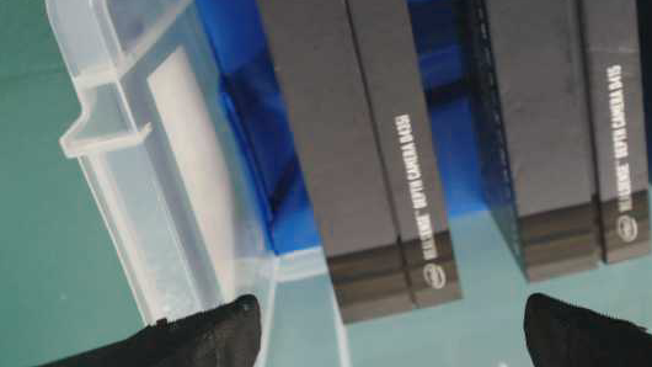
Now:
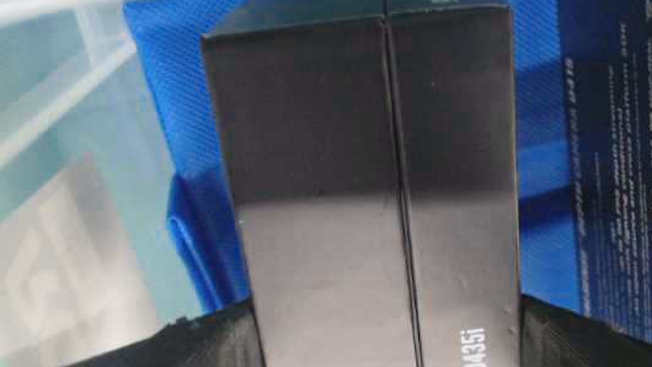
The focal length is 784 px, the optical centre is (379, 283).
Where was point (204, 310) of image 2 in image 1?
[237, 157]
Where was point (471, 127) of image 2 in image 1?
[375, 17]
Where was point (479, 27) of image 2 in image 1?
out of view
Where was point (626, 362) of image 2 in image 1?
on the gripper
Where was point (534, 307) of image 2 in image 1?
on the gripper
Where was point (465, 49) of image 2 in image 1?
out of view
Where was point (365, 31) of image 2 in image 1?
out of view
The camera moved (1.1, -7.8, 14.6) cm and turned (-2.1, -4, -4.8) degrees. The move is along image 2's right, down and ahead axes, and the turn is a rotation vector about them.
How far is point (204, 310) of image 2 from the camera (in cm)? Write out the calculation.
Same point in image 1: (237, 157)
Lens distortion: small
With the camera's turn undone = (237, 157) rotated by (2.1, 4, 4.8) degrees = (304, 120)
Shift in y = 120 - 310 = -190 px
Pixels from centre = 120 - 283 = -163 px
Depth = (focal length * move down - pixels from centre * move ahead) / shift = (784 * (-7.8) - (-163) * 14.6) / (-190) = (-6115.2 - (-2379.8)) / (-190) = -3735.4 / (-190) = 19.7 cm
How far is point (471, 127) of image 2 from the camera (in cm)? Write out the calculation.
Same point in image 1: (375, 17)
Lens distortion: small
With the camera's turn undone = (375, 17) rotated by (2.1, 4, 4.8) degrees = (454, -13)
Shift in y = -13 - 127 = -140 px
Pixels from centre = -13 - 283 = -296 px
Depth = (focal length * move down - pixels from centre * move ahead) / shift = (784 * (-7.8) - (-296) * 14.6) / (-140) = (-6115.2 - (-4321.6)) / (-140) = -1793.6 / (-140) = 12.8 cm
